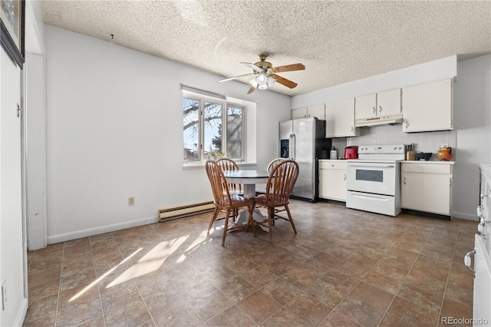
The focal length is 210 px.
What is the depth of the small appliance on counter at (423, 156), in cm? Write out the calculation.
Opposite edges: (415, 156), (431, 156)
Actual span ≈ 26.1 cm
Span in pixels = 431 - 415 = 16 px
Distance = focal length · actual span / span in pixels = 210 · 26.1 / 16 = 342.6 cm
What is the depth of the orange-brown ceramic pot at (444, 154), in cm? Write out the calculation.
Opposite edges: (436, 153), (452, 153)
Actual span ≈ 24.6 cm
Span in pixels = 452 - 436 = 16 px
Distance = focal length · actual span / span in pixels = 210 · 24.6 / 16 = 322.9 cm
